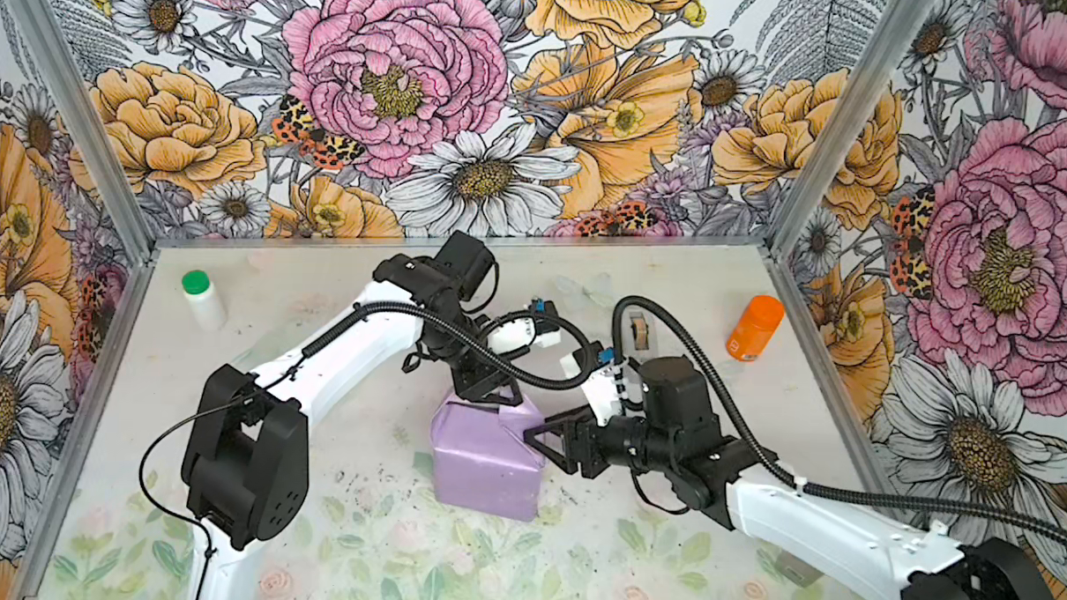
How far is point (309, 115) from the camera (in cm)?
108.3
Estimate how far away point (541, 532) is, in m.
0.895
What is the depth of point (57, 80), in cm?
99.0
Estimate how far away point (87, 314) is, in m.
1.101
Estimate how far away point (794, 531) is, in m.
0.562
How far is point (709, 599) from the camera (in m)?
0.839
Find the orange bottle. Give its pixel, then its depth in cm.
(757, 322), 102.0 cm
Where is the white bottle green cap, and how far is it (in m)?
(201, 295), 1.057 m
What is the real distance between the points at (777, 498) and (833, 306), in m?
0.689
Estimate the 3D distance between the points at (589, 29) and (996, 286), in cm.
61.7
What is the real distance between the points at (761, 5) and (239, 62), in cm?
76.8
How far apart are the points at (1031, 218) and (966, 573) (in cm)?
51.6
